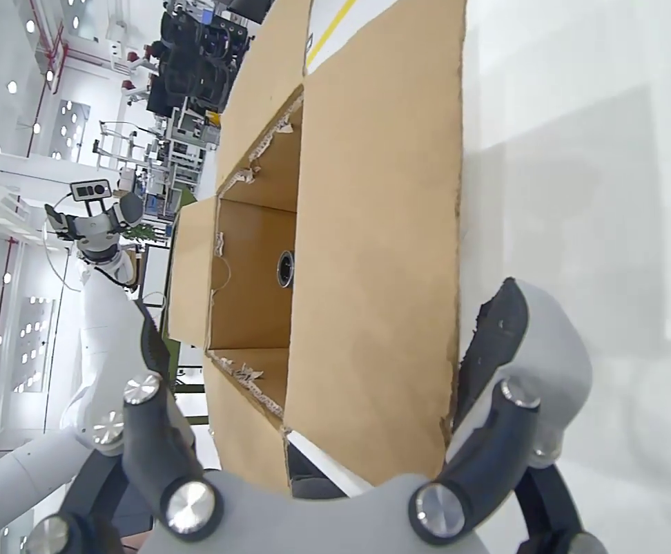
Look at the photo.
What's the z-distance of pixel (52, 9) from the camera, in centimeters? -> around 515.8 centimeters
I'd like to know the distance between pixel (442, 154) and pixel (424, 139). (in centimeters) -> around 1.1 centimeters
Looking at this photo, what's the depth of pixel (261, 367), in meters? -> around 0.357 meters
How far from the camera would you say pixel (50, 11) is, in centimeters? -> around 513.7 centimeters
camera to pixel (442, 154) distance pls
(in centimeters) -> around 12.0 centimeters
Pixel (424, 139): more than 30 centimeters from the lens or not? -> no
